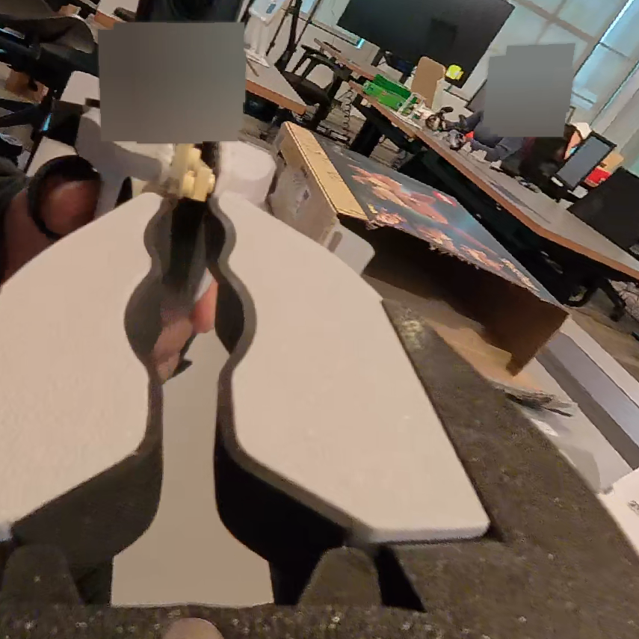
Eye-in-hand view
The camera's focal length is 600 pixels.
**Estimate the camera's range to point column 238, row 223.**
~11 cm

**What is the depth value of point column 305, row 350?**
~9 cm

**How far from point column 539, row 246 is point column 305, row 350?**
~297 cm

